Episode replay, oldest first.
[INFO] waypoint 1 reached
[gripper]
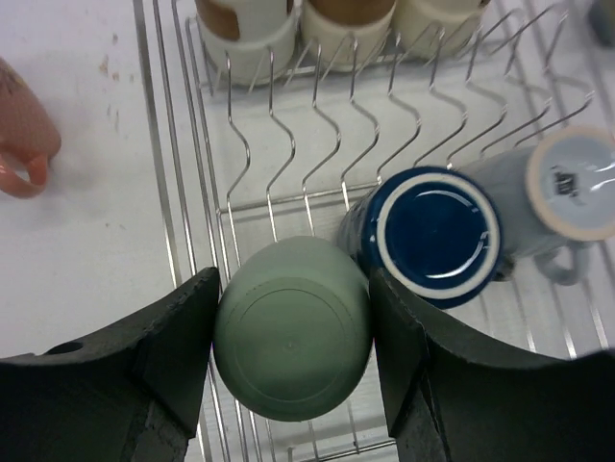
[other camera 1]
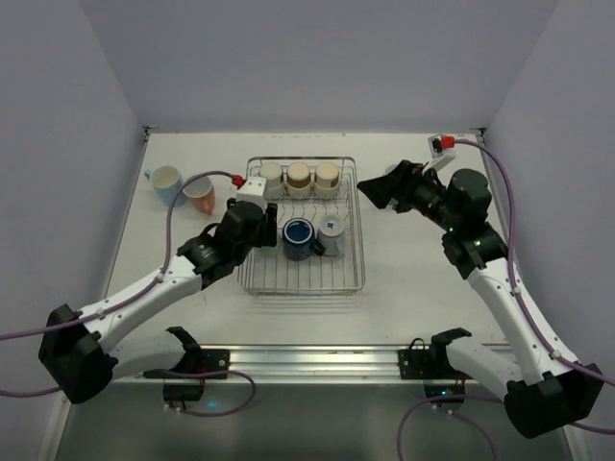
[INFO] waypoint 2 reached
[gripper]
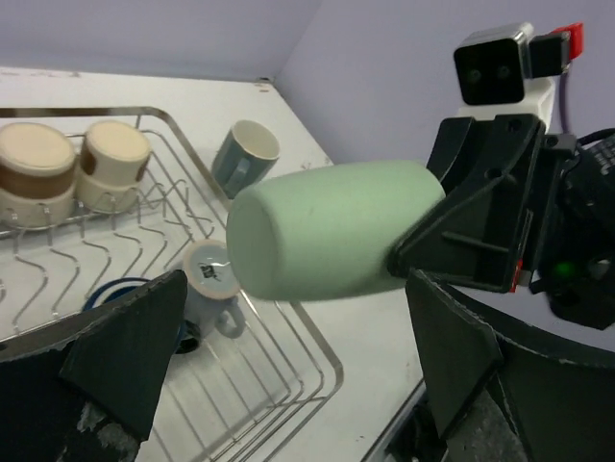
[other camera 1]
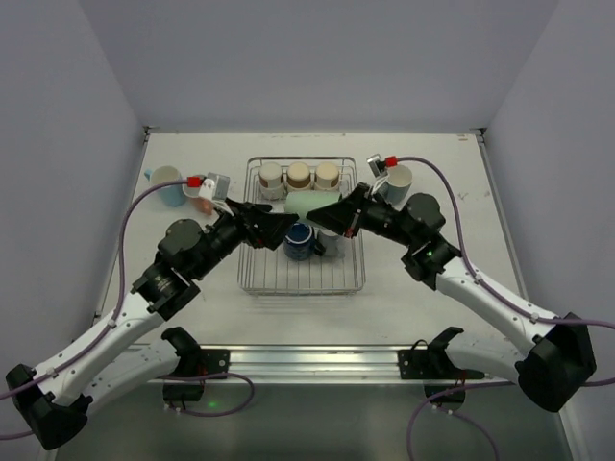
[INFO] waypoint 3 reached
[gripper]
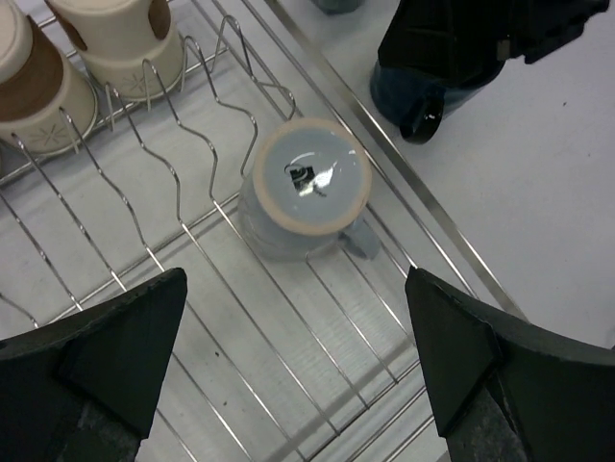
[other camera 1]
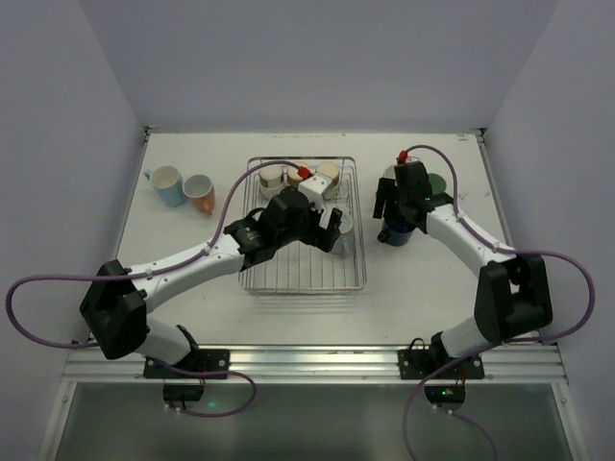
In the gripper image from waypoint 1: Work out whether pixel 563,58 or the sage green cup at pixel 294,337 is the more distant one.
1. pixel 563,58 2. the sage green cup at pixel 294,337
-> 1
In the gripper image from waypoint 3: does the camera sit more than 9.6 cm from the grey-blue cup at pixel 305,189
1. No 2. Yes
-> 2
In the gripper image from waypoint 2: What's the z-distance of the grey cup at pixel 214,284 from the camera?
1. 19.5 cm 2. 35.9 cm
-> 2
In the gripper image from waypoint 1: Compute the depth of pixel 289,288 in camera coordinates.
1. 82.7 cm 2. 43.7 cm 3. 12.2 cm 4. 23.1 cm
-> 3
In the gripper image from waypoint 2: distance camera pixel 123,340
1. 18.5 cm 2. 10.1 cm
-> 2
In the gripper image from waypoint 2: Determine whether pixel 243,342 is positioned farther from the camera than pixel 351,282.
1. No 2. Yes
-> 2
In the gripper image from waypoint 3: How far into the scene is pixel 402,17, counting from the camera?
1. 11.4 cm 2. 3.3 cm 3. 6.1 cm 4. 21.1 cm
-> 4
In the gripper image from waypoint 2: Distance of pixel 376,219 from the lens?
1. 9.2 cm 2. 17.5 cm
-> 2
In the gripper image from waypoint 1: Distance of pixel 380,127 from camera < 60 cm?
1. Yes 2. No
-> 1
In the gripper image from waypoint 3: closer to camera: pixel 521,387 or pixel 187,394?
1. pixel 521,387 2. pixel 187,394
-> 1
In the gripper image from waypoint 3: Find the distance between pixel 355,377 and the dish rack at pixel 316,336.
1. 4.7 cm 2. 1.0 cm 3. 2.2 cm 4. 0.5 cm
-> 1
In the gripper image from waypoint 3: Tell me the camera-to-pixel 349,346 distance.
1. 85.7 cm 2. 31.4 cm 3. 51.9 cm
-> 2
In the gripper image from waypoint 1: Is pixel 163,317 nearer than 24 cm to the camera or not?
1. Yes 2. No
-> 1
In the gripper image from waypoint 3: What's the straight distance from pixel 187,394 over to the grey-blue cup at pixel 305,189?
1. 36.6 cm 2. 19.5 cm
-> 2
